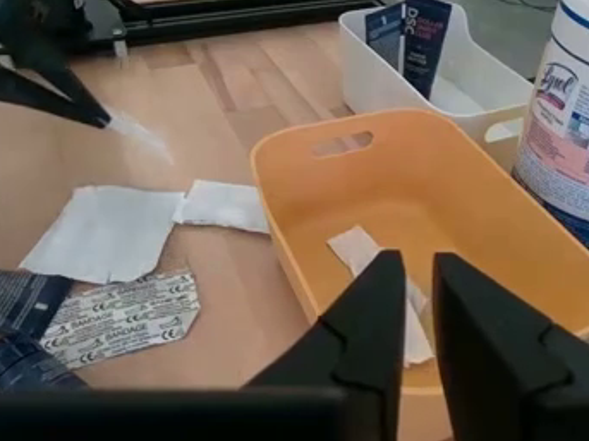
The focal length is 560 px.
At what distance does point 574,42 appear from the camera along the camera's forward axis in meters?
0.272

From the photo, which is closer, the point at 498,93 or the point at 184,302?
the point at 184,302

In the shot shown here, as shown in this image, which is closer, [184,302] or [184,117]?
[184,302]

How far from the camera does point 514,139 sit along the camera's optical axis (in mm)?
400

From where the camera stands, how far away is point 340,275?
0.373 meters

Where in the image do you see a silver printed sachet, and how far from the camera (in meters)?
(117, 313), 0.356 meters

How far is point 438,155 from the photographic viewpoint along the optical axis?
383mm

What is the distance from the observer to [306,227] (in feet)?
1.325

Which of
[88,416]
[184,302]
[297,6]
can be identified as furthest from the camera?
[297,6]

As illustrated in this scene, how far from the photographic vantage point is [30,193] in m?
0.442

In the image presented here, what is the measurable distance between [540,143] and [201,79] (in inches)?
14.26

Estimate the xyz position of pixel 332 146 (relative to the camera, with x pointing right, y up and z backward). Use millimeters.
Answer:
(27, 52, -392)

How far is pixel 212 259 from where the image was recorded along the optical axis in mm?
391

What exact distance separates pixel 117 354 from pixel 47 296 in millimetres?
63

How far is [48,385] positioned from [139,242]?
121mm

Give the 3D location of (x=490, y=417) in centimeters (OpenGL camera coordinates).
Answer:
(2.6, -2.6, -7.3)

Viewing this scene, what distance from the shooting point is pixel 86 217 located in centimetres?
41.8

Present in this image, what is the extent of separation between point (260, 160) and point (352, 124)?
7.0cm
